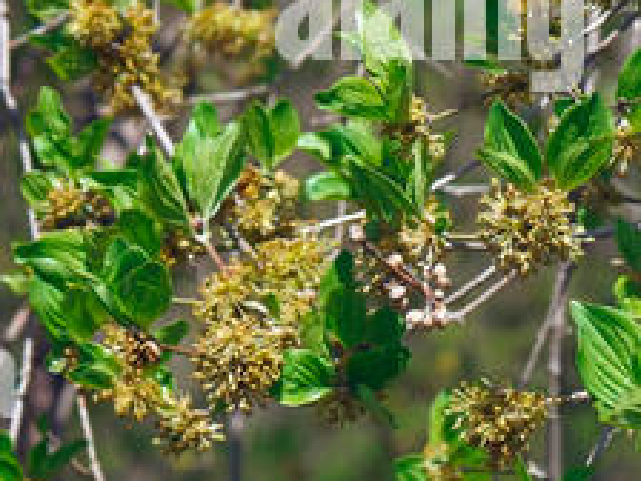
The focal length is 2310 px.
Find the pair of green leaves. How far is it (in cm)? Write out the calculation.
Pixel: (562, 147)
Endpoints: (479, 153), (613, 135)
Size in the image = √((613 - 479)² + (153 - 135)²) = 135 px
Real size ≈ 3.6 cm
Distance from the camera = focal length · real size / size in the image = 2310 · 3.6 / 135 = 61.6 cm
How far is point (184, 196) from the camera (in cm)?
65.8
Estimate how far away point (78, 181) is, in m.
0.720
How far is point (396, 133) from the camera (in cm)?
65.2
